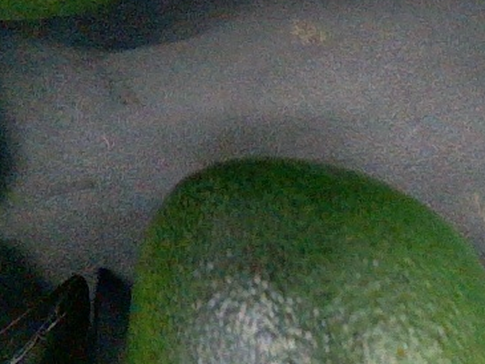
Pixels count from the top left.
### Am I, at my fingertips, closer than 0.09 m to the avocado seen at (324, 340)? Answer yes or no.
Yes.

